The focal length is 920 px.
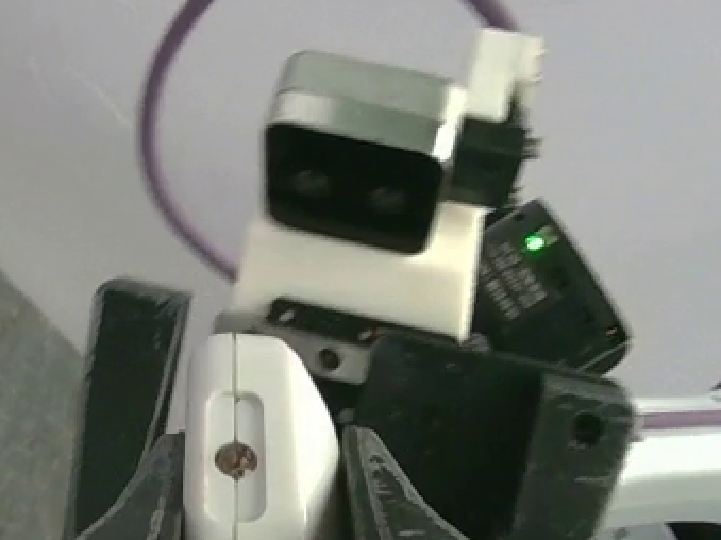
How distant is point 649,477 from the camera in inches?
16.32

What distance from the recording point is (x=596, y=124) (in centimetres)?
75.8

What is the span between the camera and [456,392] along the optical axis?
0.220 meters

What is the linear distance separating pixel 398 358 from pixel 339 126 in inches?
2.21

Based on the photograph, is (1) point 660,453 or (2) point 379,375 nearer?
(2) point 379,375

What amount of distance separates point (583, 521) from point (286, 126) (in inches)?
4.30

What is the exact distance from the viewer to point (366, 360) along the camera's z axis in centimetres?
22.5

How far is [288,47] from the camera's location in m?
0.756

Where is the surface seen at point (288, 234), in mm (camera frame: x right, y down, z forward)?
(-19, -9, 237)

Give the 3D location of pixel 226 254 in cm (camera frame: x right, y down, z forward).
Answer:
(-11.9, -1.3, 80.2)

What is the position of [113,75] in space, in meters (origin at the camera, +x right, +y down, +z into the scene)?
(-0.209, -0.163, 0.772)

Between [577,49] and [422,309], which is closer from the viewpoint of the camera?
[422,309]

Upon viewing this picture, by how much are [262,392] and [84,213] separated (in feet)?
2.392

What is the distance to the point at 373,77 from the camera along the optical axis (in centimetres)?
21.2

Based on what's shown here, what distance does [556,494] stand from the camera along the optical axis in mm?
204

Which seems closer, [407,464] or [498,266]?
[407,464]

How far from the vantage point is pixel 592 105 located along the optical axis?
754 millimetres

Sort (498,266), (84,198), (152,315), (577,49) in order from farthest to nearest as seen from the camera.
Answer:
(84,198) → (577,49) → (498,266) → (152,315)

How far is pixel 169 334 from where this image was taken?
20.9 cm

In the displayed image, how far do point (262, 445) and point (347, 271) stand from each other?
12.6 cm

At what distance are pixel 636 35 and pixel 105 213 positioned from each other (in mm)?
460

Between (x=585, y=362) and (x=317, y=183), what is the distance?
0.397ft

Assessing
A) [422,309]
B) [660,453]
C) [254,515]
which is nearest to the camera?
[254,515]
